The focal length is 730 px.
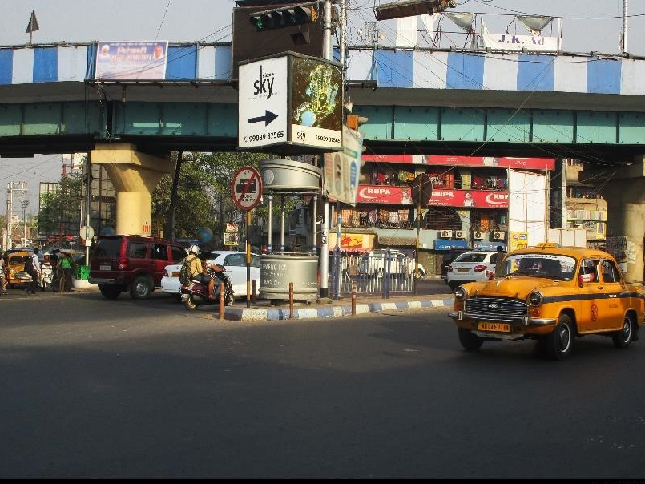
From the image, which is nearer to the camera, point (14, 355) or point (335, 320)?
point (14, 355)

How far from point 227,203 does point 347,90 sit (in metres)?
44.1

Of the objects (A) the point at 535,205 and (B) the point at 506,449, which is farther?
(A) the point at 535,205

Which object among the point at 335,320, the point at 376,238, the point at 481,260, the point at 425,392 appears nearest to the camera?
the point at 425,392

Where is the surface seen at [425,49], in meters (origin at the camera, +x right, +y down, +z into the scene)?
(3.59, -6.75, 25.52)

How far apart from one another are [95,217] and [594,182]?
34.4 metres

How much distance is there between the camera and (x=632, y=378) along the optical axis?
9.12 m

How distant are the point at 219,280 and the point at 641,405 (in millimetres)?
12927

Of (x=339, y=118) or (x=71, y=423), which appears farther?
(x=339, y=118)

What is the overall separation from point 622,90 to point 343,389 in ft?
73.1

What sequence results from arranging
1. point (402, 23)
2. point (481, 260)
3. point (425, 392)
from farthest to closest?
1. point (402, 23)
2. point (481, 260)
3. point (425, 392)

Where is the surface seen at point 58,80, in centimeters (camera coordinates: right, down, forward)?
(-943, -576, 2575)

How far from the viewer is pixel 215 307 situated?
19981mm

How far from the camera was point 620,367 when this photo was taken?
1004 centimetres

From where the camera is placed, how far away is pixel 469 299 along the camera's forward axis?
1085cm

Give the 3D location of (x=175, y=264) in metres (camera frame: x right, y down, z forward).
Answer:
(-4.82, 0.72, 23.81)

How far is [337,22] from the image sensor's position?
2018cm

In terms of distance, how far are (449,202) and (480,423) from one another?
54585 millimetres

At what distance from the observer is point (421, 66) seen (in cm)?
2580

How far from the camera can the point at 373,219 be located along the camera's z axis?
6024 cm

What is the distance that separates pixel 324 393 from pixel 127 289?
57.4 feet

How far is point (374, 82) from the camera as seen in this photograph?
23.2m

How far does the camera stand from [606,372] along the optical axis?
31.4 ft
